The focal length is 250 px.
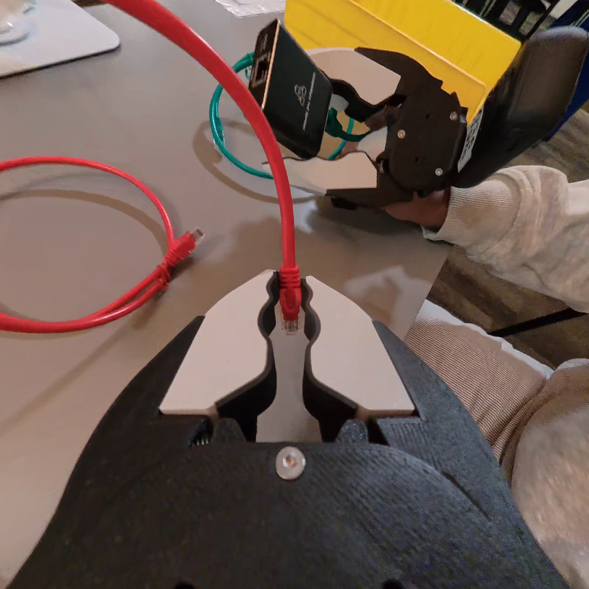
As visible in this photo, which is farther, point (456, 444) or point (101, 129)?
point (101, 129)

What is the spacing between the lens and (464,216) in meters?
0.264

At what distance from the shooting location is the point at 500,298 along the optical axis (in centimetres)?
128.9

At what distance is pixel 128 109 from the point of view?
276 mm

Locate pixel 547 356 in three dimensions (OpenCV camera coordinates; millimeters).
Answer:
(1223, 297, 1194)

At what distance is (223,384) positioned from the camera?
0.230 feet

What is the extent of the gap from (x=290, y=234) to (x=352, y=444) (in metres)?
0.092

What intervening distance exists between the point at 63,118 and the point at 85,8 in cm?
22.9

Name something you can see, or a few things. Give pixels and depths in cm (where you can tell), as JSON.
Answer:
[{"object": "grey table", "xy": [79, 111], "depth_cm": 25.9}, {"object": "box", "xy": [293, 102], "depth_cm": 16.1}, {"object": "red ethernet cord", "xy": [289, 301]}, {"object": "yellow bin", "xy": [398, 41], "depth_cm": 27.8}]

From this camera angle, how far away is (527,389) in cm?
31.1

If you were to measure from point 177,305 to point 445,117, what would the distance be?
0.254 metres

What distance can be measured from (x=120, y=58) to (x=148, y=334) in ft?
1.192

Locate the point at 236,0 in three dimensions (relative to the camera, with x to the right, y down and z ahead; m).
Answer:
(-0.103, -0.526, 0.442)

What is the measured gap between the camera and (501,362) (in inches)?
13.13

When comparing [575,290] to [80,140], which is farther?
[575,290]

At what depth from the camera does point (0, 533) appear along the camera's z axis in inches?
5.08

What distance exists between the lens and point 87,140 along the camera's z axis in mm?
246

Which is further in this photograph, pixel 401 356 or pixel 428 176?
pixel 428 176
